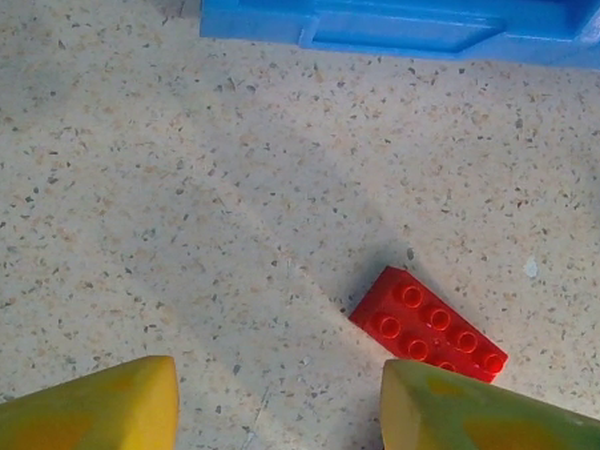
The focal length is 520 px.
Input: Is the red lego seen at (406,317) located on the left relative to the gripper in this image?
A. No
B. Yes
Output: A
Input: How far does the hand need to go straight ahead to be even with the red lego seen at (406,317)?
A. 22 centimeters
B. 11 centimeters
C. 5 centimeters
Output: B
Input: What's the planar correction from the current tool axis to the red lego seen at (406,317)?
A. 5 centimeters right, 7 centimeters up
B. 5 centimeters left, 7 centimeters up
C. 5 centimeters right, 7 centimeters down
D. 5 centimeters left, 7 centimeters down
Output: C
